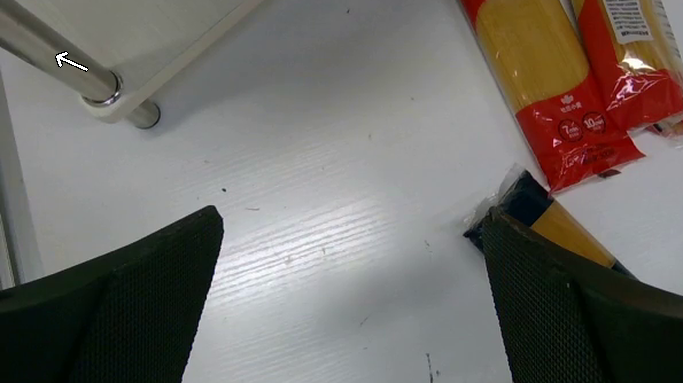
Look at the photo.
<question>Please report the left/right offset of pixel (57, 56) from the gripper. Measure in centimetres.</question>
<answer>The TCP must translate sideways to align with pixel (57, 56), by 17.2 cm to the left.</answer>
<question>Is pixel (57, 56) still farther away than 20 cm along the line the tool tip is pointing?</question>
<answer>nope</answer>
